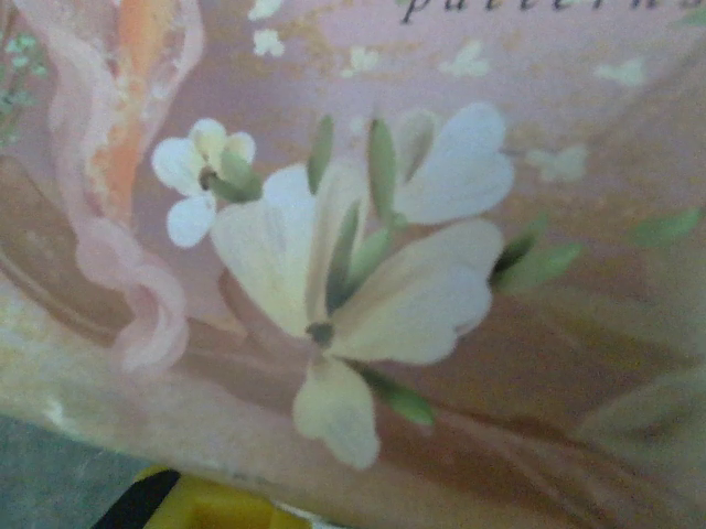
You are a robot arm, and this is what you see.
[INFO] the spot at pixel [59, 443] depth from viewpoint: 15.2 cm
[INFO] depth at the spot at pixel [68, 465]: 15.1 cm
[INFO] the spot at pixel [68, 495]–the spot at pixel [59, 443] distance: 1.8 cm
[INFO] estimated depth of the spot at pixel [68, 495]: 15.0 cm
